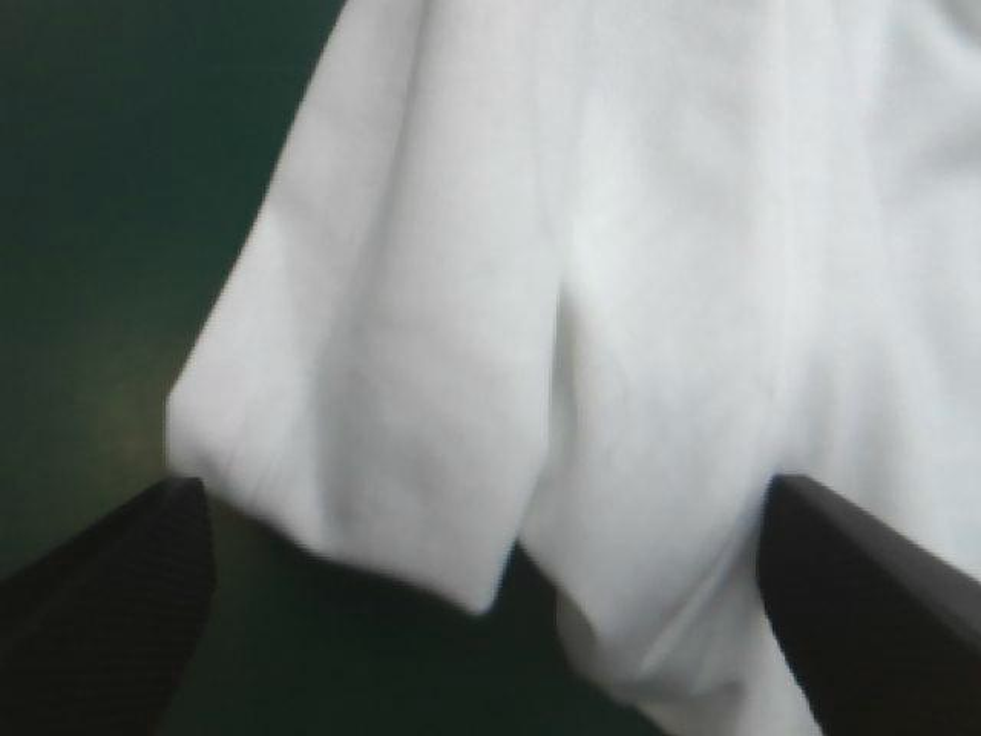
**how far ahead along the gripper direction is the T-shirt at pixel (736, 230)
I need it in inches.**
1 inch

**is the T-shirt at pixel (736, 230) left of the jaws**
no

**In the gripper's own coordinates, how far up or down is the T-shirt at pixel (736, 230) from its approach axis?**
up: 4.2 cm

